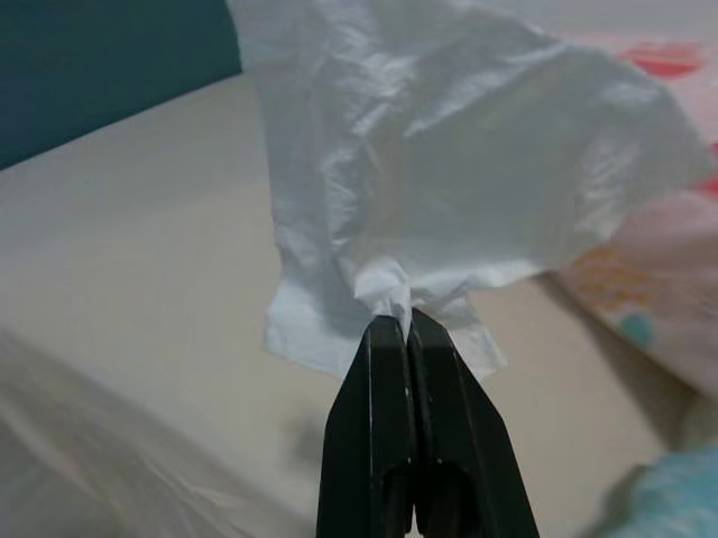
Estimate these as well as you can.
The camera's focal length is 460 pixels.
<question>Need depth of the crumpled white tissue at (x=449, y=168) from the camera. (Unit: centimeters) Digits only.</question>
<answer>10.7</answer>
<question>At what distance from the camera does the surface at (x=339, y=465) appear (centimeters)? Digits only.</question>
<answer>6.6</answer>
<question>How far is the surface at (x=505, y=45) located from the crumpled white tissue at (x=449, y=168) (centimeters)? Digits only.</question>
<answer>2.8</answer>
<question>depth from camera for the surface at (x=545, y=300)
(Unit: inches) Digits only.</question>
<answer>13.1</answer>
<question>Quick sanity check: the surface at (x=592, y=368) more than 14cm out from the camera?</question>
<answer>yes</answer>
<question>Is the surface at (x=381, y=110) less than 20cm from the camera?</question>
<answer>yes</answer>
